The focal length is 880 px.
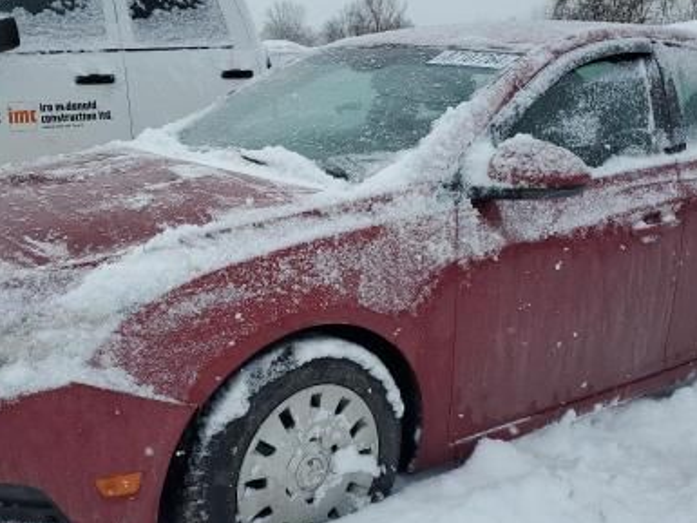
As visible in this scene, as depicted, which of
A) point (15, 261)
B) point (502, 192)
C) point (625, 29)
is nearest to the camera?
point (15, 261)

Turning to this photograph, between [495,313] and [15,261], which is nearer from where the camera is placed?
[15,261]

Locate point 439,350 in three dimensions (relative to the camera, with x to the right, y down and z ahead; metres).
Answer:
(0.28, 0.27, 2.67)

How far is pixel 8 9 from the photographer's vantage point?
5614mm

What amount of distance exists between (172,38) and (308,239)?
423 centimetres

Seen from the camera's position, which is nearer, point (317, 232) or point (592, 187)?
point (317, 232)

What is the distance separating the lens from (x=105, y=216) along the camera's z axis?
2.52 meters

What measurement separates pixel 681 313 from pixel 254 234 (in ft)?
6.05

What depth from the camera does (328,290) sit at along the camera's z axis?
2.41m

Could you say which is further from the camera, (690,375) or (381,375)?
(690,375)

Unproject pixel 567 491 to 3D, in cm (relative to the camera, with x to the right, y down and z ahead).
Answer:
(69, 73, 277)

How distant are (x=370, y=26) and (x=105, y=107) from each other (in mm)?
58022

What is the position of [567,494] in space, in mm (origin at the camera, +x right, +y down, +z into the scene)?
(689, 735, 2758)

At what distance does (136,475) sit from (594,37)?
7.24ft

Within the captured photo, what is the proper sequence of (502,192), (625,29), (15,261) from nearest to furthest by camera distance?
(15,261) → (502,192) → (625,29)

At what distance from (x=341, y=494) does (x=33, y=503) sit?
0.88 meters

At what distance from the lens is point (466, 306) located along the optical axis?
271 centimetres

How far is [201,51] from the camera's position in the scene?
633cm

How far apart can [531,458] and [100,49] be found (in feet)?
13.9

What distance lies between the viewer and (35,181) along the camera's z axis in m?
2.98

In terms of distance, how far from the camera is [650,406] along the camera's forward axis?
11.3 ft

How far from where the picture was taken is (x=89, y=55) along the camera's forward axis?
583 cm

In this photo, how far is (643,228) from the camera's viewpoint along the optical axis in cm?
315
